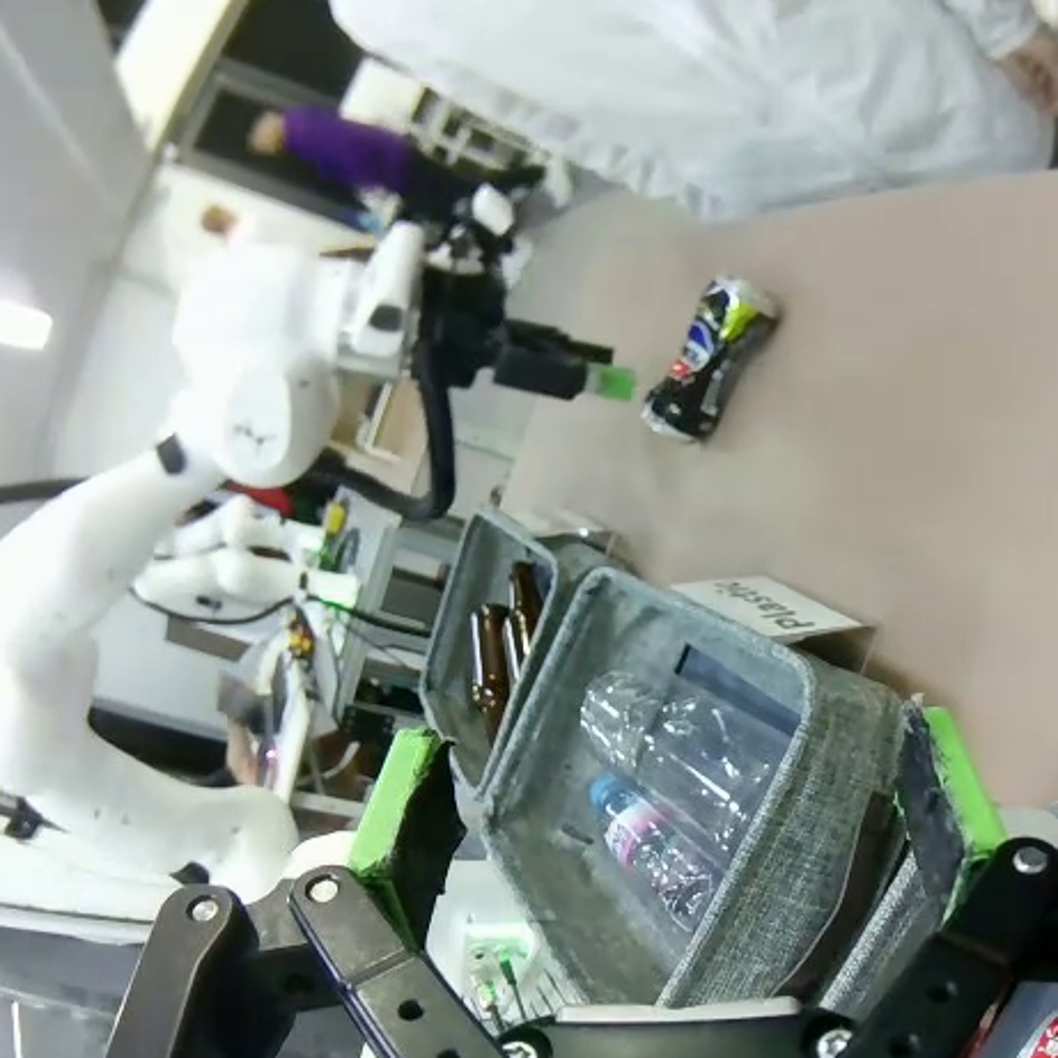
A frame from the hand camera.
<question>70 millimeters: is the black can wider than that? Format: JSON</question>
<answer>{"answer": false}</answer>
<question>What is the true length of the black can, not its size in pixels? Use millimeters. A rough figure will do. Format: JSON</question>
<answer>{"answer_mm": 135}</answer>
<question>What's the z-distance of the black can from the camera? Use millimeters. A rough figure will do. Format: JSON</question>
<answer>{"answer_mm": 636}</answer>
